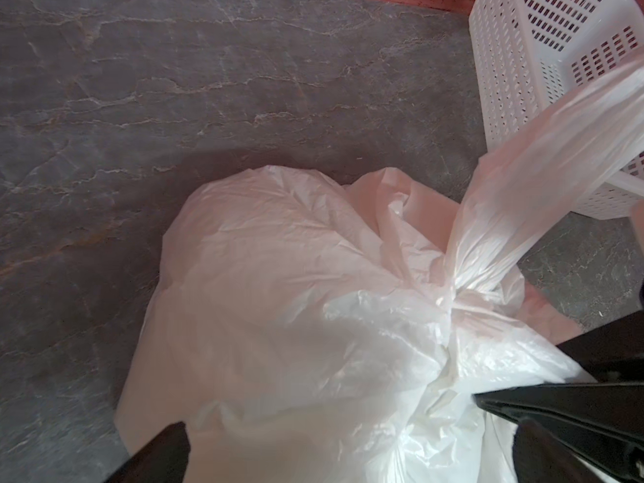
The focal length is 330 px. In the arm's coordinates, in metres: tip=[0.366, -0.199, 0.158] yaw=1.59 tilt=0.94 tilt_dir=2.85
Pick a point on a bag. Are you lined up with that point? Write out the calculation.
Bag: pixel (342, 307)
Where the gripper would land if lowered vertically: (267, 419)
Gap right in the image: about 0.006 m
Gap up in the image: about 0.041 m
Image right, in the arm's axes = (cos(yaw), sin(yaw)) = (cos(1.59), sin(1.59)) = (-0.019, 1.000)
Image up, in the arm's axes = (-sin(yaw), cos(yaw)) = (-1.000, -0.019)
Move = gap right * image right + gap up * image up = 0.006 * (-0.019, 1.000) + 0.041 * (-1.000, -0.019) = (-0.041, 0.005) m
New position = tip + move = (0.366, -0.199) + (-0.041, 0.005) = (0.325, -0.194) m
Length of the move = sqrt((-0.041)^2 + 0.005^2) = 0.041 m
Lined up (within 0.02 m)? 0.041 >= 0.02, so no
